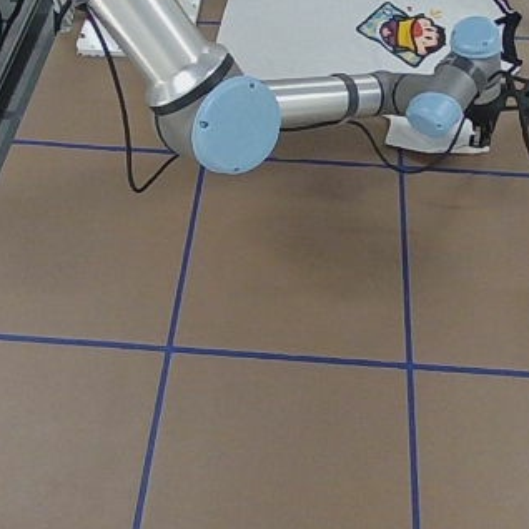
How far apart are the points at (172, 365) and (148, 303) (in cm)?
12.1
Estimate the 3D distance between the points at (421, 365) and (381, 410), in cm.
10.0
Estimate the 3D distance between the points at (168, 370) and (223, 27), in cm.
82.0
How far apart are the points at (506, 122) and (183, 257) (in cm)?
73.2
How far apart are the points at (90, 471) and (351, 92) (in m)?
0.703
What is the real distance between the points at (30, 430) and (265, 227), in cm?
50.7
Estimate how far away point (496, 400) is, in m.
0.977
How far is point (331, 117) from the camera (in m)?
0.994
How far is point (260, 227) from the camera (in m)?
1.156
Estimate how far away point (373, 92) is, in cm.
101.5
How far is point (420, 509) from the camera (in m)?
0.888
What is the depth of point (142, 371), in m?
1.001
